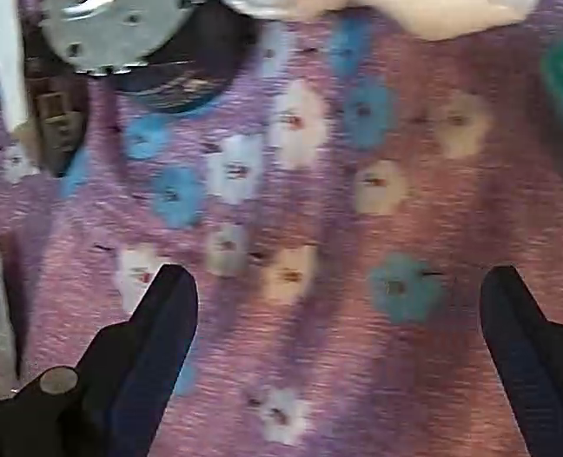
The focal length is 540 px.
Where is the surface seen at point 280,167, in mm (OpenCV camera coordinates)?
(0, -20, 171)

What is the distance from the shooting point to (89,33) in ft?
0.453

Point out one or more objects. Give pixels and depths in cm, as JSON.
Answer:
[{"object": "purple floral tablecloth", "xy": [417, 430], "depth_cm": 15.1}]

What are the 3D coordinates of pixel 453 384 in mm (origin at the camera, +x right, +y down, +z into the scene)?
(49, 48, 149)

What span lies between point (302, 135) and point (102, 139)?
0.264 ft

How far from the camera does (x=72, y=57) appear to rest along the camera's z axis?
14.0 cm

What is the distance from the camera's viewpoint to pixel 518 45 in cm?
14.6

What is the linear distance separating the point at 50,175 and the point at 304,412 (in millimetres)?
136

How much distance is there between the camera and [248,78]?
0.177 metres

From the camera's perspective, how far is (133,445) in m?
0.080

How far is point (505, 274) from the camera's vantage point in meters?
0.102

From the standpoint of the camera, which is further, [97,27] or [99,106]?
[99,106]

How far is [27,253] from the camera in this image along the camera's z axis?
21.1cm

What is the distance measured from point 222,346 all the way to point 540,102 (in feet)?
0.416

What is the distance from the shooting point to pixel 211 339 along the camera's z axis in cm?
17.7

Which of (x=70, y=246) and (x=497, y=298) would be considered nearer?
(x=497, y=298)

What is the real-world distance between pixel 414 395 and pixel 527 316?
71 mm

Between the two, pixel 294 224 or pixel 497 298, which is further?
pixel 294 224
